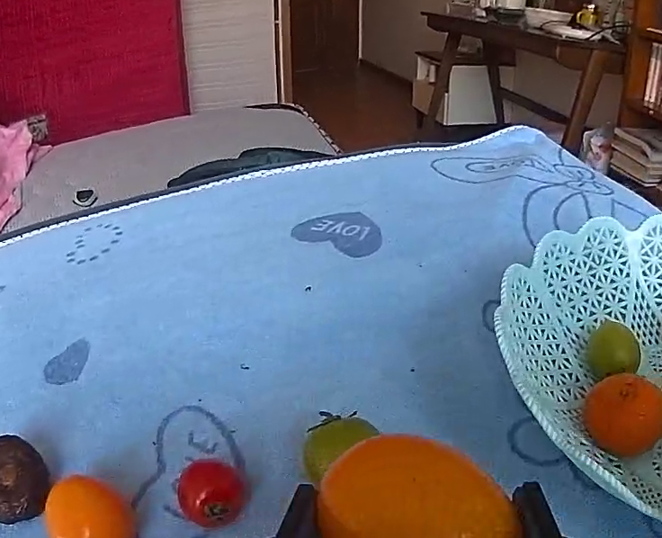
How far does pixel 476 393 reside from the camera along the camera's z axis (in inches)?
10.56

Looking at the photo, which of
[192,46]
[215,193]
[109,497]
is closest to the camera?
[109,497]

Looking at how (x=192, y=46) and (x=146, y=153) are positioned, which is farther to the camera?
(x=192, y=46)

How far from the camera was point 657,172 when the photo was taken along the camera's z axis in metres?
1.52

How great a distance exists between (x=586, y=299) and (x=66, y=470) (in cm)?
29.0

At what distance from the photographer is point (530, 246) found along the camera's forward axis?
0.39 metres

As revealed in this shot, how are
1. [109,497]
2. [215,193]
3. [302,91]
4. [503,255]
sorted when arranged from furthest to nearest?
[302,91], [215,193], [503,255], [109,497]

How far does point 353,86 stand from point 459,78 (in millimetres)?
1782

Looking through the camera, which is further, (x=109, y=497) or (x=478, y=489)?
(x=109, y=497)

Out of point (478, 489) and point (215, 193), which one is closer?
point (478, 489)

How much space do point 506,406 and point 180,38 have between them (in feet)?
9.82

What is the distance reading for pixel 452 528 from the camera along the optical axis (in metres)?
0.10

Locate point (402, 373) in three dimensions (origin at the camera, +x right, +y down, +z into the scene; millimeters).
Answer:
(37, 55, 284)

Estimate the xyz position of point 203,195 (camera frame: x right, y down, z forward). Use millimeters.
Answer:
(-122, -71, 517)

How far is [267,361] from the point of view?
301 mm

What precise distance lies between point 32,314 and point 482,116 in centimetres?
285.1

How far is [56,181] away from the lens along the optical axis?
167.9 centimetres

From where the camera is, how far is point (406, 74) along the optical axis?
14.113ft

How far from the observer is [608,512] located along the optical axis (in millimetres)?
197

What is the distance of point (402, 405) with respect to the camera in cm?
26.6

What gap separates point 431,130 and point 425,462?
3061 millimetres

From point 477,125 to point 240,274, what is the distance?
2.81 metres

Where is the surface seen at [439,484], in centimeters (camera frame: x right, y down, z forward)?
(2.1, 4.2, 10.1)
